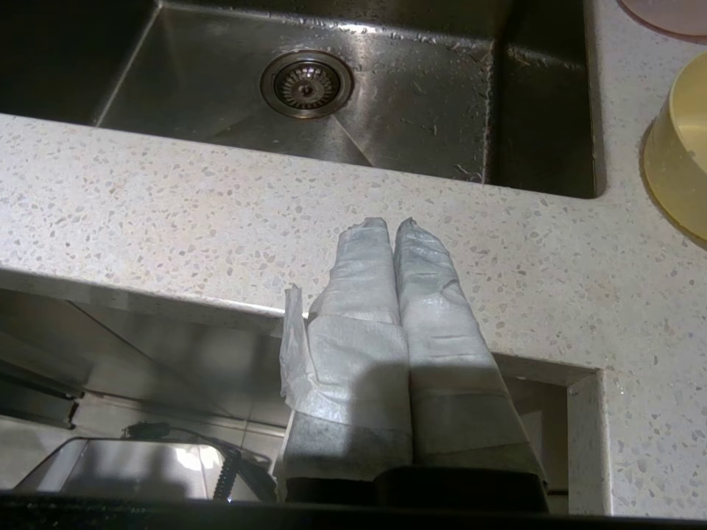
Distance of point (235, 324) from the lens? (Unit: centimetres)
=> 24.9
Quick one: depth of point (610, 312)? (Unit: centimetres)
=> 22.6
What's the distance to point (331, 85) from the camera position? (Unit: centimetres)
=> 56.5
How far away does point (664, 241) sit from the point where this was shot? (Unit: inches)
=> 9.5
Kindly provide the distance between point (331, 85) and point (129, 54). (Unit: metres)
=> 0.250
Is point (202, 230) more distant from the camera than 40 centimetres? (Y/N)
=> N
